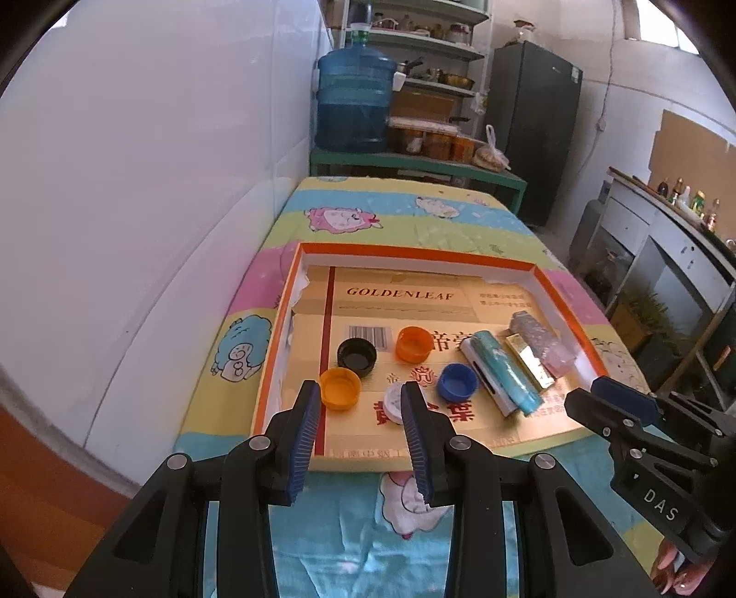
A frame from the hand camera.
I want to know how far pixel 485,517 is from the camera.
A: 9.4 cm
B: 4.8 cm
B
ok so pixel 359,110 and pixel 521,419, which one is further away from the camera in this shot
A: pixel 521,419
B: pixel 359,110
B
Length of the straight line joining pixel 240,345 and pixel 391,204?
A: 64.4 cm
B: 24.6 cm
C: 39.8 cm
C
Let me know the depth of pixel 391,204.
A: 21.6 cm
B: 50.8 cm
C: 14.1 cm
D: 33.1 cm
B
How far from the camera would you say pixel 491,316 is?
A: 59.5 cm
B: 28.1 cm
B
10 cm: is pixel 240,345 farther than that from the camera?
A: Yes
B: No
A
